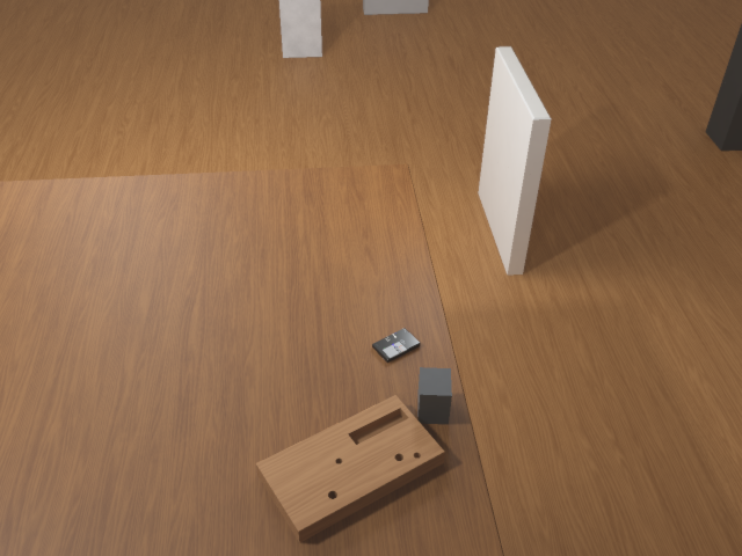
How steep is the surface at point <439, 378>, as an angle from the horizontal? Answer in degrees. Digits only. 0
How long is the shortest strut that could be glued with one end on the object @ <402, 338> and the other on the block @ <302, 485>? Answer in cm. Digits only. 8
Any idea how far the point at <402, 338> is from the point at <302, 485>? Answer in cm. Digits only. 29
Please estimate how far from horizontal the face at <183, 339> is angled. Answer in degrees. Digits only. 0
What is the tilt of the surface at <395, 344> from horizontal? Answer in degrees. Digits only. 0
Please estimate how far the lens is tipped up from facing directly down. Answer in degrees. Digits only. 49
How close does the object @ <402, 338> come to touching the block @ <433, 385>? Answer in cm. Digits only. 7
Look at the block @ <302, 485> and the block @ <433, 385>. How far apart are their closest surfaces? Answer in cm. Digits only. 1
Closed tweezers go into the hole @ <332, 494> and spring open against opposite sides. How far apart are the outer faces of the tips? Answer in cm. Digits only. 1
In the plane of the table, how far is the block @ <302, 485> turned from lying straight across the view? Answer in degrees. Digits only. 33
